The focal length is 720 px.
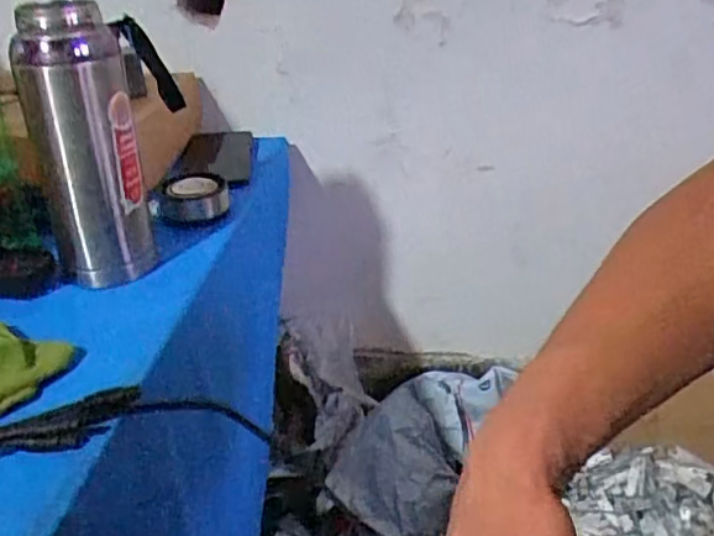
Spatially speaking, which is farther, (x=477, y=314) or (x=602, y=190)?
(x=477, y=314)

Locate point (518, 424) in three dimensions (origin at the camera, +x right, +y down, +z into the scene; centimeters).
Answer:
(7.1, 6.9, 32.1)

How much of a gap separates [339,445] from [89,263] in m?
0.506

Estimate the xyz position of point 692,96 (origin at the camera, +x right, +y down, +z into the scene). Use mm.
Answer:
(399, -204, 854)

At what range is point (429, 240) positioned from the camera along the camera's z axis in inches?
39.21

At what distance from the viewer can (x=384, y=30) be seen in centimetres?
85.7

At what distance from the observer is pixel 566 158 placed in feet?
2.966

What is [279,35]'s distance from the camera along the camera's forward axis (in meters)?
0.942

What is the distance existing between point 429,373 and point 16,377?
645 mm

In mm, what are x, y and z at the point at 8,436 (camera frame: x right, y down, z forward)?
(-204, 99, 424)

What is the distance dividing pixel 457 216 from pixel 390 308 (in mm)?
170

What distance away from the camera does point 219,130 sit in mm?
913

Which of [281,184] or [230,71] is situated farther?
[230,71]

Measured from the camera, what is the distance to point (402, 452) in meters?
1.006

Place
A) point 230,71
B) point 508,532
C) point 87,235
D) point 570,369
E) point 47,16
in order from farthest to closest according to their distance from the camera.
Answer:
point 230,71, point 87,235, point 47,16, point 570,369, point 508,532

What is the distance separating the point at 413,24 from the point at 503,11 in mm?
102

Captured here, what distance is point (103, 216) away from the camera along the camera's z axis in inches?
22.89

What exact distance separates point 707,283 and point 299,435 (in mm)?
707

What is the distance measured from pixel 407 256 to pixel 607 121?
315 millimetres

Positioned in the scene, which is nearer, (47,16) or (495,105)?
(47,16)

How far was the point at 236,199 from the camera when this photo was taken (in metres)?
0.885

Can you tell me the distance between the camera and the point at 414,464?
1010mm

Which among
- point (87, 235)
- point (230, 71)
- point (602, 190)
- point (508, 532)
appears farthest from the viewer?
point (230, 71)
